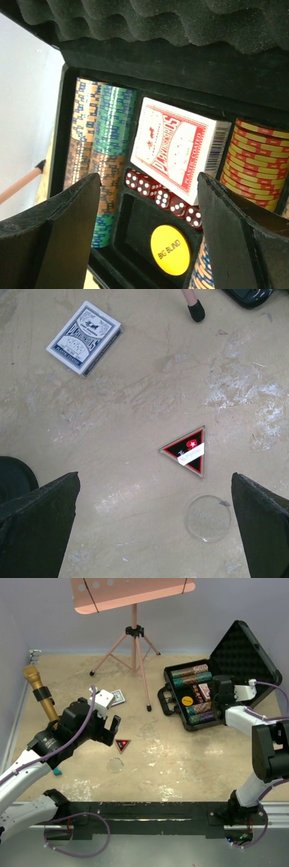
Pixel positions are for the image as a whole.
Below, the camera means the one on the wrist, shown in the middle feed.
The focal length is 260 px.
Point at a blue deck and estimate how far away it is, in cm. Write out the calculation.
Pixel: (84, 337)
Edges: (65, 364), (105, 313)
Size in the image = sqrt((105 - 65)^2 + (364 - 313)^2) = 65 px
Actual size: about 9.1 cm
Distance from the camera = focal length * actual size / size in the image = 260 * 9.1 / 65 = 36.4 cm
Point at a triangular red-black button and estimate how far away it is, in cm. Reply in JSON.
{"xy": [187, 451], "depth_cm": 34.1}
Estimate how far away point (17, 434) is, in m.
0.361
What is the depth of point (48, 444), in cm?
35.7
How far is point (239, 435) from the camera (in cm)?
34.7
